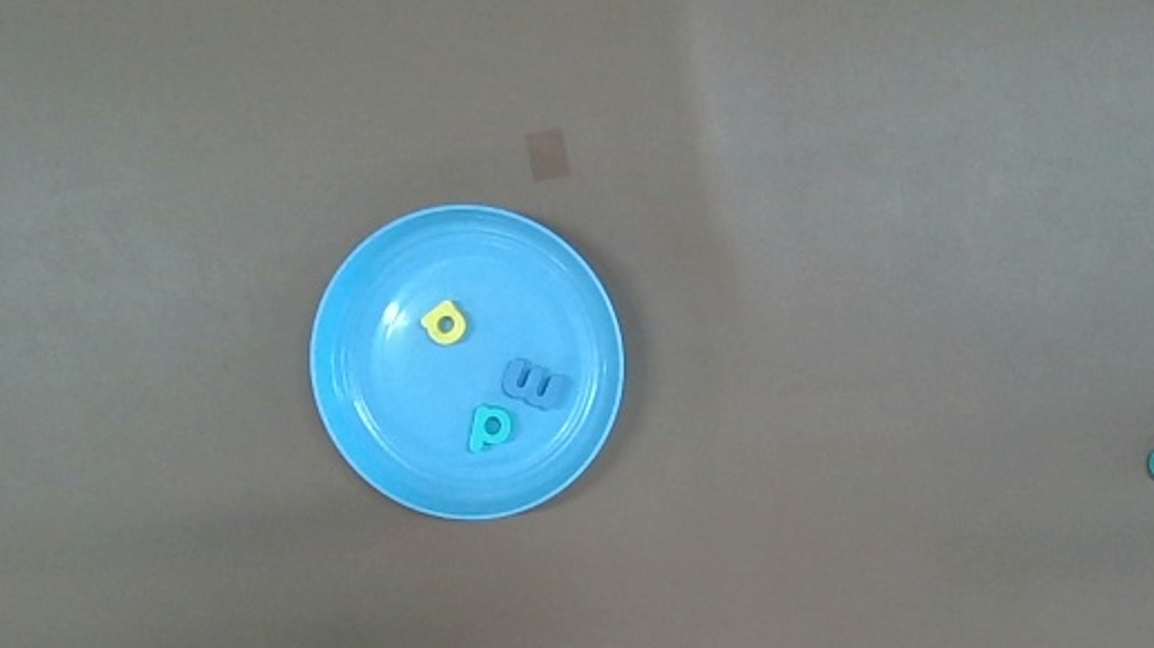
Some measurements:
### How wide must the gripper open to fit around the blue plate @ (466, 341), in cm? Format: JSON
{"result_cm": 19.6}

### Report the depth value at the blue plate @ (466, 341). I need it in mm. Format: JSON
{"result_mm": 561}

